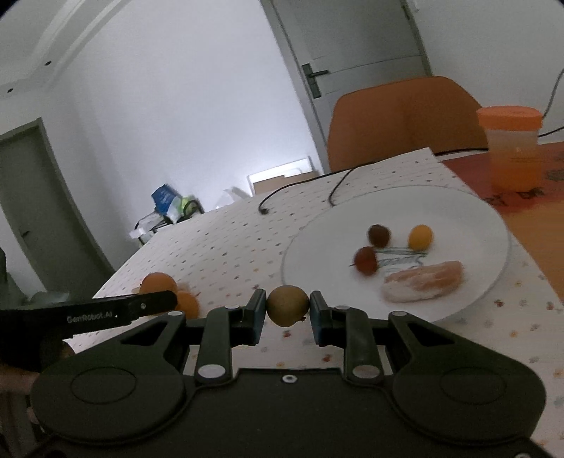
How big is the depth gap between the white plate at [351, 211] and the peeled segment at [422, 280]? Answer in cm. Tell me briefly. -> Looks like 12.2 cm.
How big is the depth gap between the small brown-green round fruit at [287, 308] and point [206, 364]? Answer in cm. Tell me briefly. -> Looks like 6.7 cm.
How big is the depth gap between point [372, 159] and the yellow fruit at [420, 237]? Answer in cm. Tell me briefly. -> Looks like 41.0 cm.
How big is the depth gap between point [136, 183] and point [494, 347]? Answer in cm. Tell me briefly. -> Looks like 187.9 cm.
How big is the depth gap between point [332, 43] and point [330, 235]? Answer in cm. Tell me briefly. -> Looks like 99.9 cm.
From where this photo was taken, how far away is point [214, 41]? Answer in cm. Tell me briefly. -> It's roughly 136.5 cm from the lens.
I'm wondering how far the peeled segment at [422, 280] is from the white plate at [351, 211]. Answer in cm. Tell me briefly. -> That's roughly 13.9 cm.
